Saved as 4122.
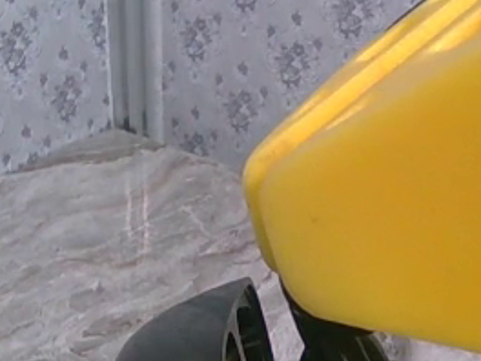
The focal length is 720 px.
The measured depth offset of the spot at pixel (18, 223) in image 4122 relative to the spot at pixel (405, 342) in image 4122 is 127 mm.
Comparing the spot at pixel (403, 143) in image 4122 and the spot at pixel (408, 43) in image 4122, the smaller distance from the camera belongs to the spot at pixel (403, 143) in image 4122.
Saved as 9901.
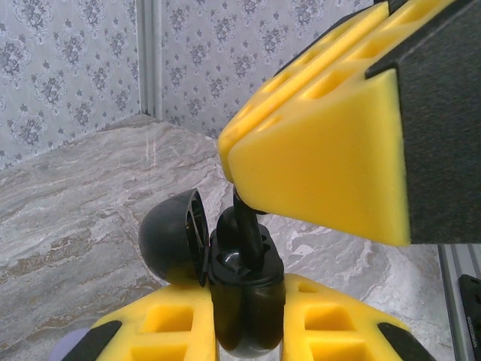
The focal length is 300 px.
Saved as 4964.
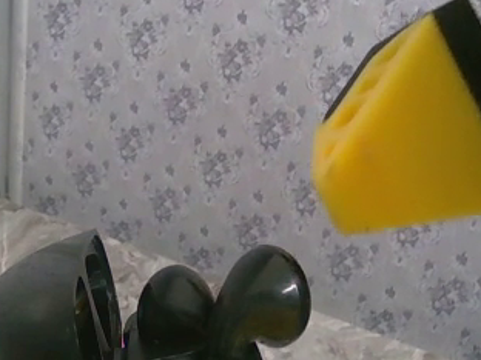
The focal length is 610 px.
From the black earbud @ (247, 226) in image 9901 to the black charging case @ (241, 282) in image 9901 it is 14 mm.
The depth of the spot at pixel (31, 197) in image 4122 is 670 mm.
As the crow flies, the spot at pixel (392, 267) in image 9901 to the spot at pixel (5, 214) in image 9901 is 567 mm.
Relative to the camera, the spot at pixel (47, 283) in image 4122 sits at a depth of 553 mm.
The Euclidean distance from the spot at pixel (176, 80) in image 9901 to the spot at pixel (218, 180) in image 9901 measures 345 mm.
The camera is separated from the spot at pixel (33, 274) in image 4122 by 565 mm.
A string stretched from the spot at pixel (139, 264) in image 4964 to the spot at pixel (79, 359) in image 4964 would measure 616 mm.
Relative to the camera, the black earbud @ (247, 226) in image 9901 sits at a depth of 77 mm.
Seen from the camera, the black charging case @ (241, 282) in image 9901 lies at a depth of 70 mm.
